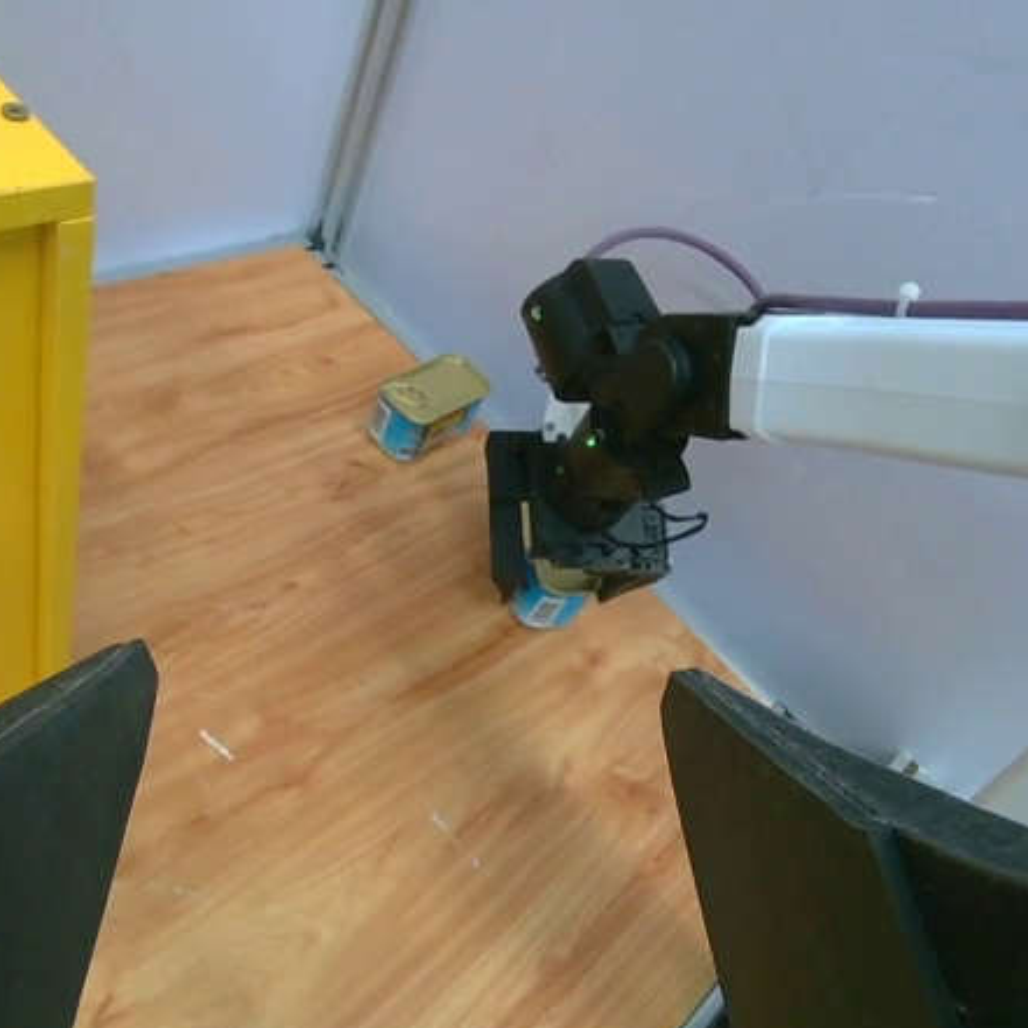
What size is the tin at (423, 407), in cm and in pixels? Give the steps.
Physical size ≈ 10.9 cm
Edge pixels: (372, 435), (483, 376)
Size in the image = √((483 - 372)² + (435 - 376)²) = 126 px
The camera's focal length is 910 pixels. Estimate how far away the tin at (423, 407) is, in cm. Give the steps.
Distance from the camera = focal length × physical size / size in the image = 910 × 10.9 / 126 = 78.7 cm
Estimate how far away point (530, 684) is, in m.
0.649
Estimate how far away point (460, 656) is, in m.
0.645
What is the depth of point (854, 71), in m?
0.568
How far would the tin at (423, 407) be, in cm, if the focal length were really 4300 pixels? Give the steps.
Distance from the camera = focal length × physical size / size in the image = 4300 × 10.9 / 126 = 372.0 cm
